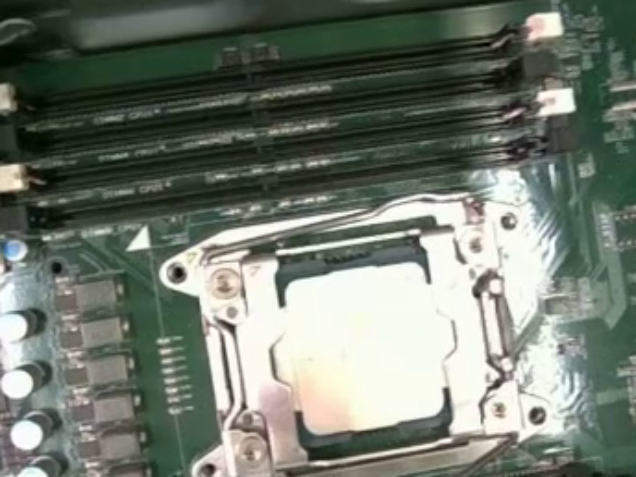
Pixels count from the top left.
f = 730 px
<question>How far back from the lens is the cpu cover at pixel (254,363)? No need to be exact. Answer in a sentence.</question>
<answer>Along the camera's viewing axis, the cpu cover at pixel (254,363) is 20 cm out.</answer>
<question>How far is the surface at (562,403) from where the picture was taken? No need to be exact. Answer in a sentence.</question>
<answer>The surface at (562,403) lies at roughly 21 cm from the camera.</answer>
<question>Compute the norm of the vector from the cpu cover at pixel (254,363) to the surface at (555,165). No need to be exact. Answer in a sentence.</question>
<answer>The straight-line distance between the cpu cover at pixel (254,363) and the surface at (555,165) is 10 cm.</answer>
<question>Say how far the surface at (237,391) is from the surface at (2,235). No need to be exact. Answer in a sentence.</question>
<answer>As the crow flies, the surface at (237,391) to the surface at (2,235) is 7 cm.</answer>
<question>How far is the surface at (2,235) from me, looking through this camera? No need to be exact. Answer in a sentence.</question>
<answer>From the viewpoint of this photo, the surface at (2,235) is 19 cm away.</answer>
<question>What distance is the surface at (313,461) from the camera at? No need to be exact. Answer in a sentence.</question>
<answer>From where the picture was taken, the surface at (313,461) is about 20 cm away.</answer>
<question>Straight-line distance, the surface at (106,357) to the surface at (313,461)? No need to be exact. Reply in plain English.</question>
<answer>Straight-line distance, the surface at (106,357) to the surface at (313,461): 6 cm.</answer>
